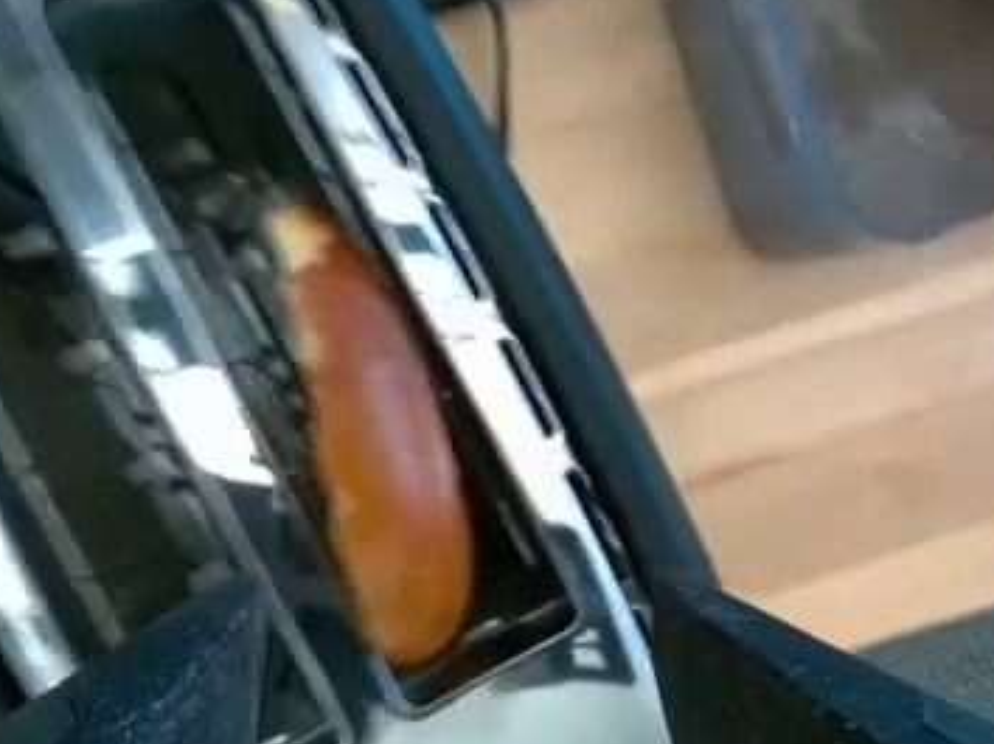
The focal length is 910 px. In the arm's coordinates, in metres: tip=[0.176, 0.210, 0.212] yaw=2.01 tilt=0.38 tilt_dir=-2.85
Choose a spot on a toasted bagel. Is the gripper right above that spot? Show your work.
Toasted bagel: pixel (377, 484)
Where the gripper would land: (420, 575)
Error right in the picture ≈ -0.007 m
Error up in the picture ≈ 0.014 m
Picture right, in the arm's axes = (cos(yaw), sin(yaw)) = (cos(2.01), sin(2.01)) = (-0.425, 0.905)
Picture up, in the arm's axes = (-sin(yaw), cos(yaw)) = (-0.905, -0.425)
Move = error right × picture right + error up × picture up = -0.007 × (-0.425, 0.905) + 0.014 × (-0.905, -0.425) = (-0.010, -0.012) m
Goal = tip + move = (0.176, 0.210) + (-0.010, -0.012) = (0.166, 0.198) m
Length of the move = √((-0.010)² + (-0.012)²) = 0.016 m
Lined up (within 0.02 m)? 0.016 < 0.02, so yes
